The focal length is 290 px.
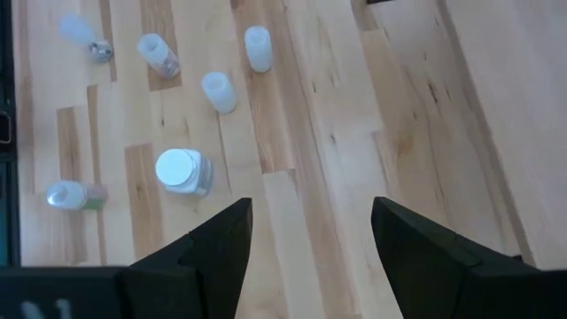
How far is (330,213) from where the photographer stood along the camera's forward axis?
36.9cm

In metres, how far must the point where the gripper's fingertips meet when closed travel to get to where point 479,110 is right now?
0.217

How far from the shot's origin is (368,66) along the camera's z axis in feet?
1.335

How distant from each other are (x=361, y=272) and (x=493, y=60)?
0.265 m

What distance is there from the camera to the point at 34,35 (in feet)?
1.369

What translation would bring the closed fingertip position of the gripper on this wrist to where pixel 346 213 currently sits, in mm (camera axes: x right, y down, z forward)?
(66, 48, 260)

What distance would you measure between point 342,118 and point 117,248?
33.8cm

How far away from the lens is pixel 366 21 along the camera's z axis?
0.421 metres

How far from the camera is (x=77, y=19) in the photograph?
356 mm

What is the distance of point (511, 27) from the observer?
25.6 cm

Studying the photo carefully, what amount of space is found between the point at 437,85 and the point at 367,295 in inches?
11.73

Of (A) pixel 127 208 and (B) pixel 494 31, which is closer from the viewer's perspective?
(B) pixel 494 31

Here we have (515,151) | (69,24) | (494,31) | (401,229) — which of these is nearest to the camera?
(401,229)

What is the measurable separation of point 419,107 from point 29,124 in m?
0.538

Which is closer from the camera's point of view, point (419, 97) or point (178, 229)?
point (178, 229)

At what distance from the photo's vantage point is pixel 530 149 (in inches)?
9.26

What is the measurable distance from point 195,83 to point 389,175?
29.4 cm

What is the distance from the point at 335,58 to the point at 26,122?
0.439 meters

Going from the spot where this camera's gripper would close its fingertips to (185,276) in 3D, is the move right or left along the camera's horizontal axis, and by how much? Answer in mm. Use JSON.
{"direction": "left", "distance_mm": 29}

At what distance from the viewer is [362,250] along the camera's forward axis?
1.182ft

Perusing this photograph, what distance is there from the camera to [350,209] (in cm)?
37.0

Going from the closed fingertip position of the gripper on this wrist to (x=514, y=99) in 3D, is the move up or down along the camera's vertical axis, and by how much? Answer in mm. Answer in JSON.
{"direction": "up", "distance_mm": 71}

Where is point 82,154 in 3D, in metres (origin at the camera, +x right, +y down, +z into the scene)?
(-0.275, -0.009, 0.384)

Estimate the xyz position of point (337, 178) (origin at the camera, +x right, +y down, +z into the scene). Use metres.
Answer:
(0.066, 0.022, 0.377)

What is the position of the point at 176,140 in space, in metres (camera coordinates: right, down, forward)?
(-0.149, -0.029, 0.388)

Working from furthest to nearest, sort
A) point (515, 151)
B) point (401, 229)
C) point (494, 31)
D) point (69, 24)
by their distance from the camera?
point (69, 24) > point (494, 31) > point (515, 151) > point (401, 229)

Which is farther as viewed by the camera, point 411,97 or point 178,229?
point 411,97
